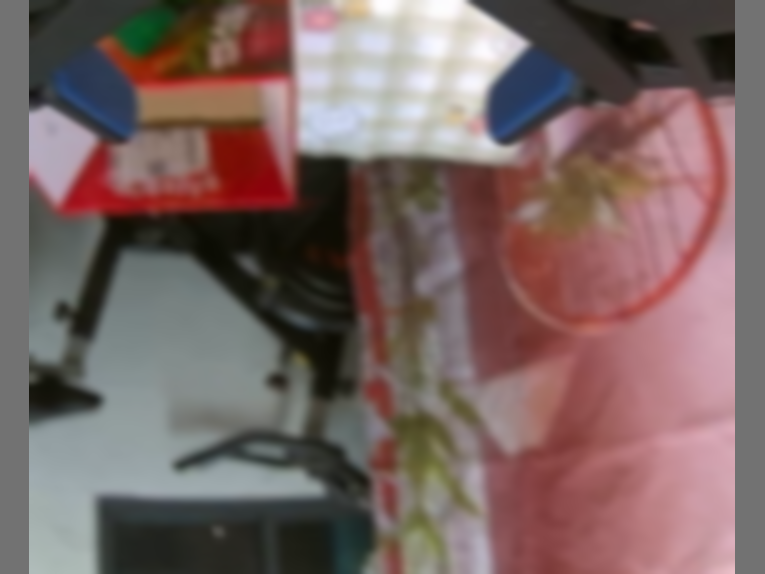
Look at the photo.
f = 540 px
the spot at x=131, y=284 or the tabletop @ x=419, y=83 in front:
the tabletop @ x=419, y=83
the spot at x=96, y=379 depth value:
1309 mm
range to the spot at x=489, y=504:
788 mm
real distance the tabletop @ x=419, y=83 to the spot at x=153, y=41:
339 mm
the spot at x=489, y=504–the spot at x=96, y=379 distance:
1074 mm
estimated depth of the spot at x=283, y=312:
1304 mm
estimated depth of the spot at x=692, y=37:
67 mm
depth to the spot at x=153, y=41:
404 mm
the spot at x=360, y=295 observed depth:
1254 mm
